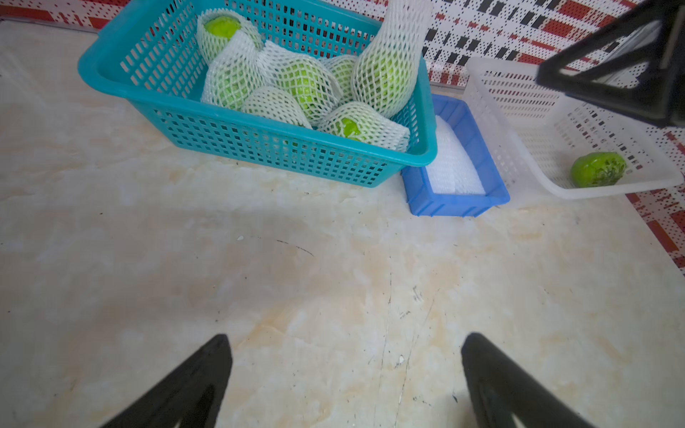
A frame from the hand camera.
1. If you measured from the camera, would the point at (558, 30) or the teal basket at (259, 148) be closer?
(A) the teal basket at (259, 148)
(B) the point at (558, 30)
(A) the teal basket at (259, 148)
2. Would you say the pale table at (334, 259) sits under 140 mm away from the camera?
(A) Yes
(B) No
(B) No
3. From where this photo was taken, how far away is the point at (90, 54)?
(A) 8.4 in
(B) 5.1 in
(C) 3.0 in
(A) 8.4 in
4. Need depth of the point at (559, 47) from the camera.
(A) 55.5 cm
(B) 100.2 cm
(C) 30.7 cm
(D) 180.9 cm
(A) 55.5 cm
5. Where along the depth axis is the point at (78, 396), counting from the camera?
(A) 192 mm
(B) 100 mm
(A) 192 mm
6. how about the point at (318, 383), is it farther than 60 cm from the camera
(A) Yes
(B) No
(B) No
